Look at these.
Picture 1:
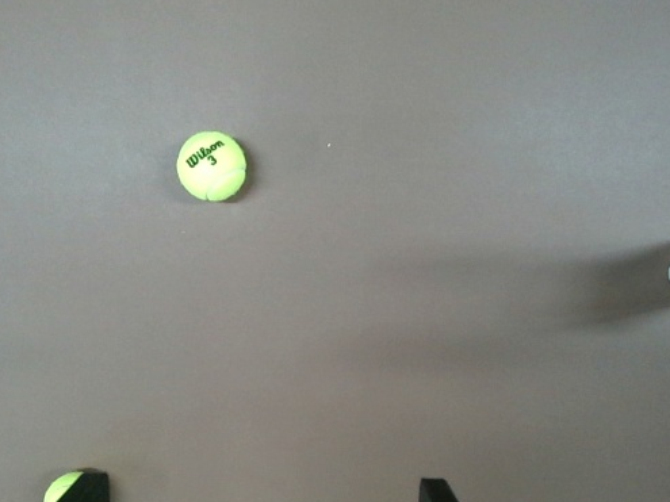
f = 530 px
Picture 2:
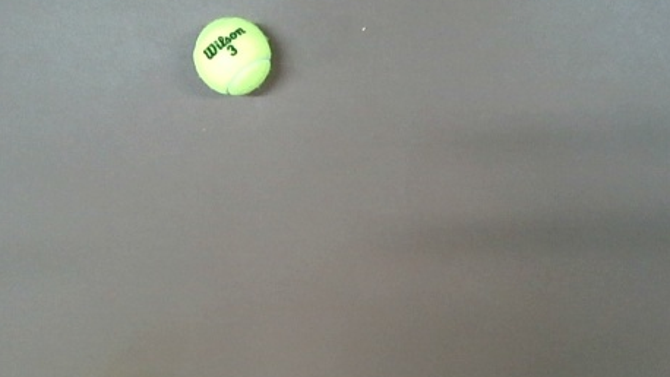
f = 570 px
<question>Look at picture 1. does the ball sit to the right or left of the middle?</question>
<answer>left</answer>
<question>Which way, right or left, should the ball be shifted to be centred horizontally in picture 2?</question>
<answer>right</answer>
